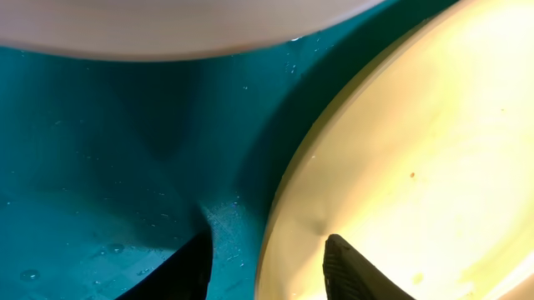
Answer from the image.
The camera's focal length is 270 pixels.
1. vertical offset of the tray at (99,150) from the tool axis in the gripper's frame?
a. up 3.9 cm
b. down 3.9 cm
a
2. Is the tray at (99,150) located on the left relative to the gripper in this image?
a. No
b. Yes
b
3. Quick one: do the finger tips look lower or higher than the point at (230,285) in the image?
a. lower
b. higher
b
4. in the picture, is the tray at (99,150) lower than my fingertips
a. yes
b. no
b
